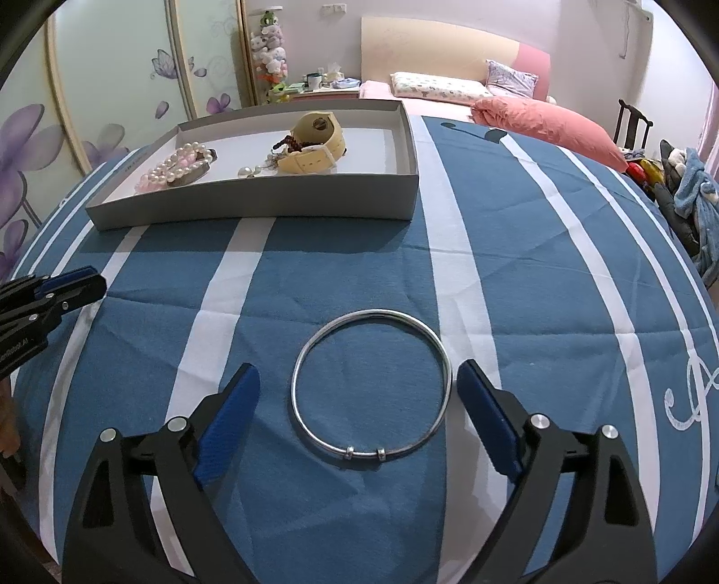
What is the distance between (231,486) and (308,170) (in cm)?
21.6

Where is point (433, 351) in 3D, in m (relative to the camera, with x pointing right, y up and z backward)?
(0.034, -0.028, -0.124)

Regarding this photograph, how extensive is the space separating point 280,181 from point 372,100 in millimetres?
212

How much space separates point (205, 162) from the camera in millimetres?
233

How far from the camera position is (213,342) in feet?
0.42

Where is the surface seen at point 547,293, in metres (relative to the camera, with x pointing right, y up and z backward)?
(0.116, -0.001, -0.144)

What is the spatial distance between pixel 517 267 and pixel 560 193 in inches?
6.04

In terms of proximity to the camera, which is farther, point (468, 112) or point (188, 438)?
point (468, 112)

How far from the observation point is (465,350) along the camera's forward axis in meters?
0.12

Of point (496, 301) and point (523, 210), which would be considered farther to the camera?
point (523, 210)

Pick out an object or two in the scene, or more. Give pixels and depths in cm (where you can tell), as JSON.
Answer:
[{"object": "thin metal bangle", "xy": [371, 383]}, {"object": "striped blue cloth", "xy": [517, 278], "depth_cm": 15.1}]

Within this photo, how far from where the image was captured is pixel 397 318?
135mm

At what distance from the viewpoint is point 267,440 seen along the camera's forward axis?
0.10 meters

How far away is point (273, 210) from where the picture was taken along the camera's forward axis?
0.18 m

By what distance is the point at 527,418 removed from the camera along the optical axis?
0.223 ft

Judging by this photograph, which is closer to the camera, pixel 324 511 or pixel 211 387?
pixel 324 511

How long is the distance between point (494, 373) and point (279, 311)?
4.36 inches

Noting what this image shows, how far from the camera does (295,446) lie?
0.325 ft
